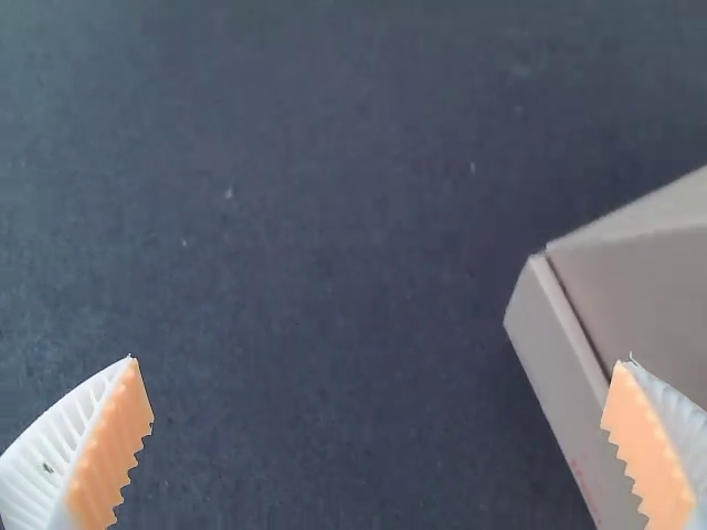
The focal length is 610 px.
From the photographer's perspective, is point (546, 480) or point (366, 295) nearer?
point (546, 480)

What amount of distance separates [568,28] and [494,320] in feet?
0.67

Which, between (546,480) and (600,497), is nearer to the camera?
(600,497)

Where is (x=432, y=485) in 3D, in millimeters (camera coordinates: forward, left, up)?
(270, -24, -98)

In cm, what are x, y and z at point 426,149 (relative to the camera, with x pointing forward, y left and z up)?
(32.7, -2.5, 6.9)

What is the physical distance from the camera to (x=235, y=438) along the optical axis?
283mm

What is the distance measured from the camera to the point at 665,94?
0.33 metres

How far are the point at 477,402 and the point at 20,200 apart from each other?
0.31 meters

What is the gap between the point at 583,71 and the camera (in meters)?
0.34

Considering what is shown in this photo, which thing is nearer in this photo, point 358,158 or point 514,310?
point 514,310

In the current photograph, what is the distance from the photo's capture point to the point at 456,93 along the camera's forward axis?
33.8 cm

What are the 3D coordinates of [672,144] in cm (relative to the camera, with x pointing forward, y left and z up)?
(32.1, -17.5, 7.9)

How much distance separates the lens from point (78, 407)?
10.3cm

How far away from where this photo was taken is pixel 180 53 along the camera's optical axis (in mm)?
364

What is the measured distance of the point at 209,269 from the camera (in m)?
0.31

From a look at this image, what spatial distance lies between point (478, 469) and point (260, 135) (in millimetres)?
217

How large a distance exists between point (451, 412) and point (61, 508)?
0.22m

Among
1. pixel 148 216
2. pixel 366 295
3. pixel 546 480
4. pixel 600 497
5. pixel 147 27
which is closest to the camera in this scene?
pixel 600 497

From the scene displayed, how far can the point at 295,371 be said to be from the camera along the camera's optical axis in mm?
292

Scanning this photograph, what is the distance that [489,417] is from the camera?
279mm

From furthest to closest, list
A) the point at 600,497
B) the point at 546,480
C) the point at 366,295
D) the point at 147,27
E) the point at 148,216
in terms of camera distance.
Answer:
1. the point at 147,27
2. the point at 148,216
3. the point at 366,295
4. the point at 546,480
5. the point at 600,497

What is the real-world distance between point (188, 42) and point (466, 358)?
0.27 m

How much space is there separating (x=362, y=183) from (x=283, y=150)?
5.1 centimetres
